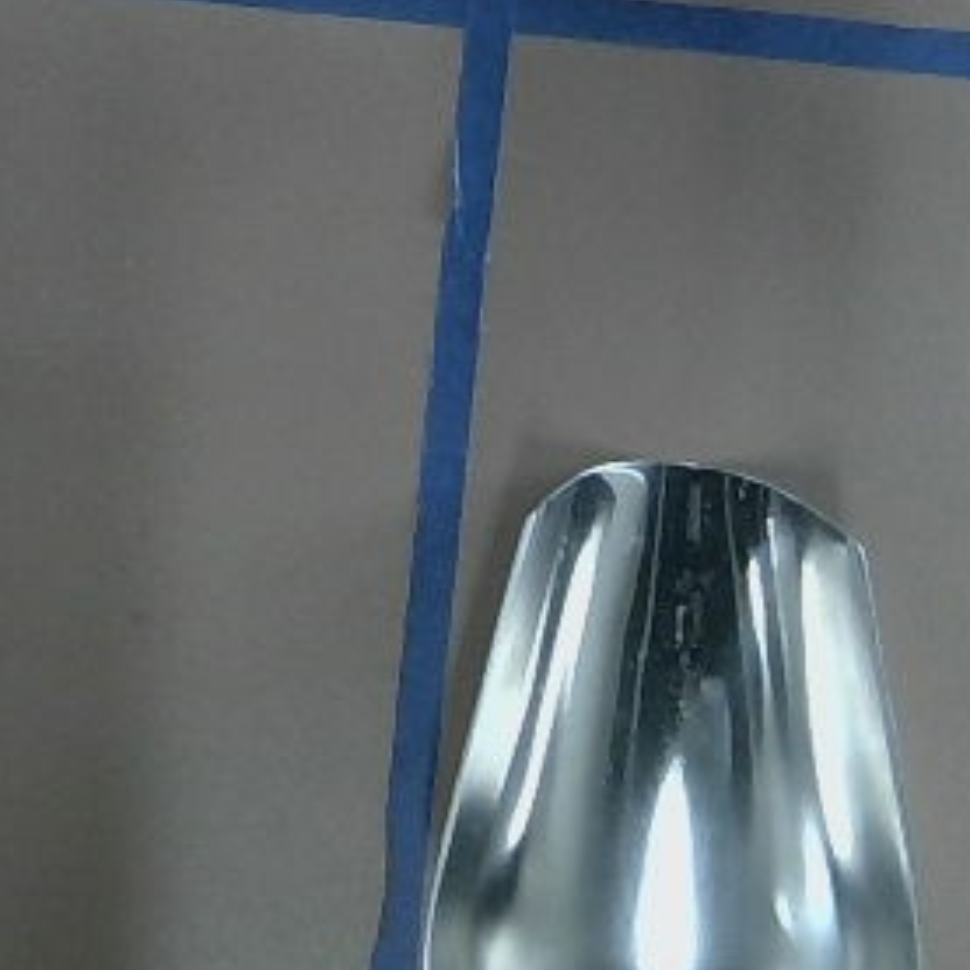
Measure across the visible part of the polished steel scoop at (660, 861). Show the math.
True size ≈ 9.9 cm
Edges: (435, 861), (912, 861)
Size in pixels = 912 − 435 = 477 px
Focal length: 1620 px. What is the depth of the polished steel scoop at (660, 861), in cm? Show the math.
Depth = focal length × true size ÷ size in pixels = 1620 × 9.9 ÷ 477 = 33.6 cm
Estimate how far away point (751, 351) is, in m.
0.349
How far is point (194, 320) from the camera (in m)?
0.348
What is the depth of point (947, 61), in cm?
34.9
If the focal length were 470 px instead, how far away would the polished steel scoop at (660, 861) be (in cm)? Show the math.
Depth = focal length × true size ÷ size in pixels = 470 × 9.9 ÷ 477 = 9.8 cm
